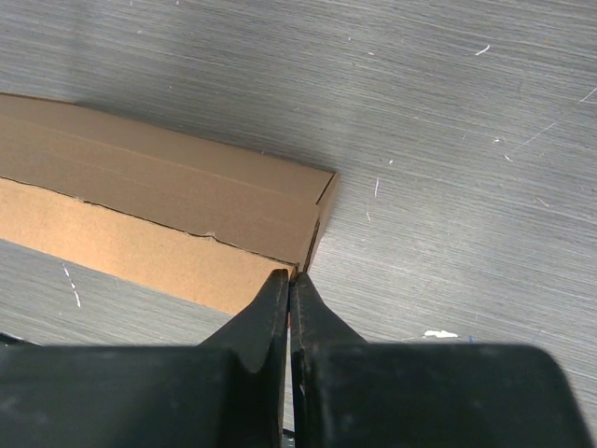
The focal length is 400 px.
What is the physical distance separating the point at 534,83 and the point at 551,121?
3.4 cm

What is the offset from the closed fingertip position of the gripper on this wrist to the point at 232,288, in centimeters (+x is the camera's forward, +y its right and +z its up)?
(2.2, -2.4, -0.8)

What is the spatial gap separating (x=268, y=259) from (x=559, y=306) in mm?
319

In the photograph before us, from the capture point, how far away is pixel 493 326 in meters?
0.367

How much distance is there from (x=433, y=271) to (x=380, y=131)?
0.134 m

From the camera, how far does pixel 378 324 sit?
0.381 metres

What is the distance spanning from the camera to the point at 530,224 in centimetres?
34.5

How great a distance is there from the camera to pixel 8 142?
19.2cm

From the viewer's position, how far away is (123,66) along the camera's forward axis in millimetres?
365

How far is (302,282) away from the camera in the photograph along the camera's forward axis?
0.415 feet

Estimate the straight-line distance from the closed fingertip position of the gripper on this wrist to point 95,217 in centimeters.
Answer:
8.8

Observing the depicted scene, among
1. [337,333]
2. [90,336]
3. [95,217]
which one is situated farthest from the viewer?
[90,336]

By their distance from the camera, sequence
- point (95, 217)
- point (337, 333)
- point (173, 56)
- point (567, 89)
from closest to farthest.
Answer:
1. point (337, 333)
2. point (95, 217)
3. point (567, 89)
4. point (173, 56)

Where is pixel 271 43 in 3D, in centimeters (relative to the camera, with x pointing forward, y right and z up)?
(34.4, -2.3, 15.4)

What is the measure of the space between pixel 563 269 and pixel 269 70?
30.8cm

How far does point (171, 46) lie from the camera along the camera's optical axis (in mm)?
356

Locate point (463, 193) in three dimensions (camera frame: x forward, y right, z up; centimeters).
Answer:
(34.8, 14.2, 2.6)

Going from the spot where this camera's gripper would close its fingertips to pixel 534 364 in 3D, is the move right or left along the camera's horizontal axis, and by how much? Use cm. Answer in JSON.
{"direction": "right", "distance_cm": 2.4}

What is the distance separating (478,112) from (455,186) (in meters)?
0.063

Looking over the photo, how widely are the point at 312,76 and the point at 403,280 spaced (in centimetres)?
19.8

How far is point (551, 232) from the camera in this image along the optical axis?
1.129 feet

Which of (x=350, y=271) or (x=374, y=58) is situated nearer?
(x=374, y=58)

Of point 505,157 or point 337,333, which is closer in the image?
point 337,333

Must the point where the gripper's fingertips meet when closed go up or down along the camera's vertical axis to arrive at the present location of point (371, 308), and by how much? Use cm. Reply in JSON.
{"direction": "down", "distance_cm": 5.9}

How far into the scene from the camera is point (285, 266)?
0.155 meters

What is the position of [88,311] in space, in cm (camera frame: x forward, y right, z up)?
(42.1, -22.2, -9.2)

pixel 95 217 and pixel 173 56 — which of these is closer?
pixel 95 217
